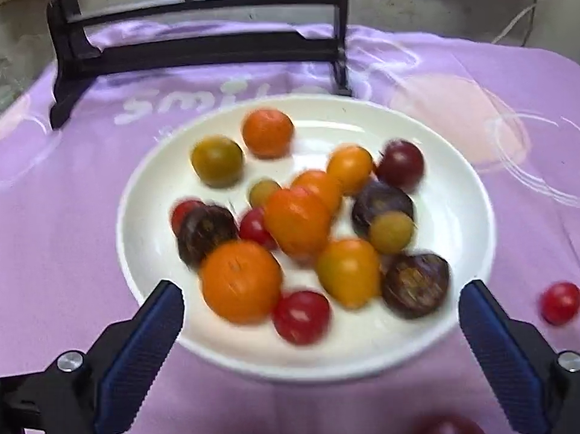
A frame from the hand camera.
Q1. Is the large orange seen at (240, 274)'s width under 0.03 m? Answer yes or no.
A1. No

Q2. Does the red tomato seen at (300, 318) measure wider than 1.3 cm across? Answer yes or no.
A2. Yes

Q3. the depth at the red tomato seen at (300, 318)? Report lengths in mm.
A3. About 177 mm

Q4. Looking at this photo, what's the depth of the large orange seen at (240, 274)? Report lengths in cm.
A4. About 18.4 cm

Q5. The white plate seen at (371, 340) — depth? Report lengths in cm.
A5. About 19.3 cm

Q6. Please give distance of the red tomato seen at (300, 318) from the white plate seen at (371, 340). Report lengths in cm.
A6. About 4.6 cm

